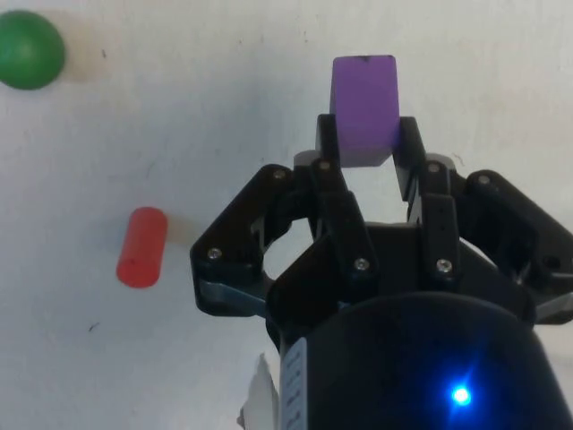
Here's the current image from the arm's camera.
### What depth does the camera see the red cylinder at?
Around 37.0 centimetres

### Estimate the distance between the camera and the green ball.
Around 30.7 centimetres

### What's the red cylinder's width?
Around 2.7 centimetres

